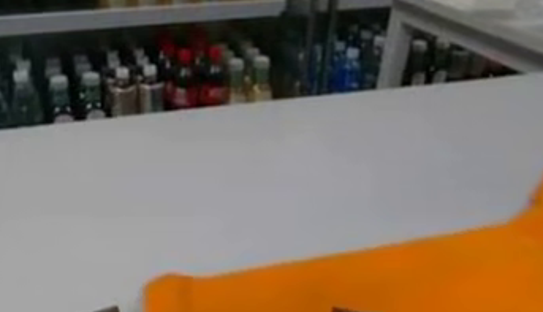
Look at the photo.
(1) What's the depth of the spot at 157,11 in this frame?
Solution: 1.14 m.
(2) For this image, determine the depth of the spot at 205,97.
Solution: 1.30 m.
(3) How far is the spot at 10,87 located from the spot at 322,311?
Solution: 1.05 m.
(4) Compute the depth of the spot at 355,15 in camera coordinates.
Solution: 1.56 m.
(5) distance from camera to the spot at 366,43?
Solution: 1.51 m.
